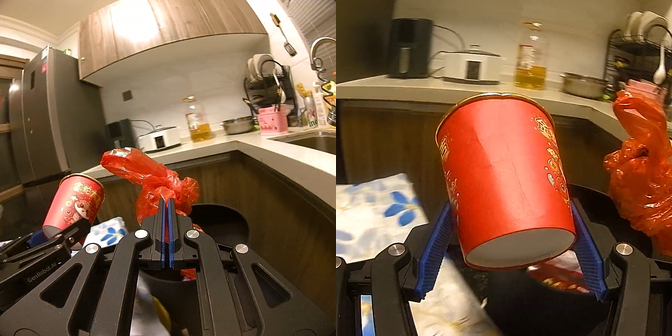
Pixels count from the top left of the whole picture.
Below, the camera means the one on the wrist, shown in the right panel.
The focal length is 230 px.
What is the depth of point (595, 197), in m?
0.362
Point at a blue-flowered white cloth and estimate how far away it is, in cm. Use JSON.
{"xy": [337, 214], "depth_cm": 30.6}
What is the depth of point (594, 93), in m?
1.095
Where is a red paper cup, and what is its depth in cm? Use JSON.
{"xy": [508, 181], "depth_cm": 9.2}
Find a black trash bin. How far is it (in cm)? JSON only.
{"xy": [548, 322], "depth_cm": 20.0}
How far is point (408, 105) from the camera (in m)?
0.733
